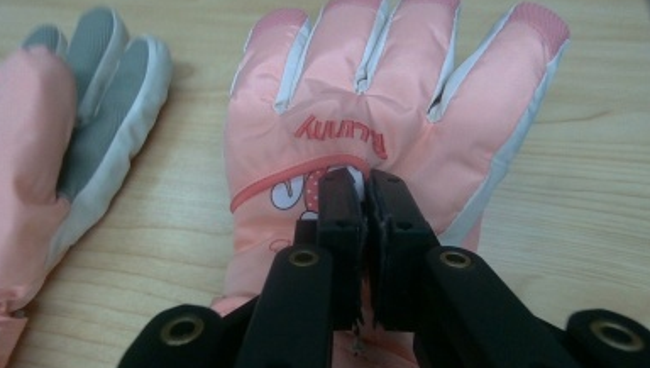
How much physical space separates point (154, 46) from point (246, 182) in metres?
0.097

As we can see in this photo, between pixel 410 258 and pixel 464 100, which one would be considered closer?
pixel 410 258

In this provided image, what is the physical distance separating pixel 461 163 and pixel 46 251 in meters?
0.159

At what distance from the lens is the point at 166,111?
0.657 feet

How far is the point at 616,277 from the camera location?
0.159m

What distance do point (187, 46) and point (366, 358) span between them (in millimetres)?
204

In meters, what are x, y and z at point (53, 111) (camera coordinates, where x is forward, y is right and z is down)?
(0.142, -0.106, -0.029)

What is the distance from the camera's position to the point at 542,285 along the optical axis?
6.20 inches

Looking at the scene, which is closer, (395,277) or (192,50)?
(395,277)

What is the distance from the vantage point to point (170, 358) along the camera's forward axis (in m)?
0.050

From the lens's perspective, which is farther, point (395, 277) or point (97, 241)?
point (97, 241)

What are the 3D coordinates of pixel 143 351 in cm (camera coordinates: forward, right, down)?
(5.1, -2.6, 2.4)

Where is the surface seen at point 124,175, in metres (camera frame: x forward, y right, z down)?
(0.171, -0.094, -0.004)

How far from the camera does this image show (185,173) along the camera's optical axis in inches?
7.20

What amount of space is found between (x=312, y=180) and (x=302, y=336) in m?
0.072

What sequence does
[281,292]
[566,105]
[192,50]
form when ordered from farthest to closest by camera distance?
[192,50]
[566,105]
[281,292]

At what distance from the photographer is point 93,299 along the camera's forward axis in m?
0.157

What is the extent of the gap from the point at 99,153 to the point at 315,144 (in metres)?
0.102

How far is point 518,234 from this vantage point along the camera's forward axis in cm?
16.8

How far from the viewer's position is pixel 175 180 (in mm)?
181

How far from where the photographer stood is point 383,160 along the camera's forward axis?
12.5 centimetres

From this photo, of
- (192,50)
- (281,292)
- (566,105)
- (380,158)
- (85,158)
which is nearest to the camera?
(281,292)
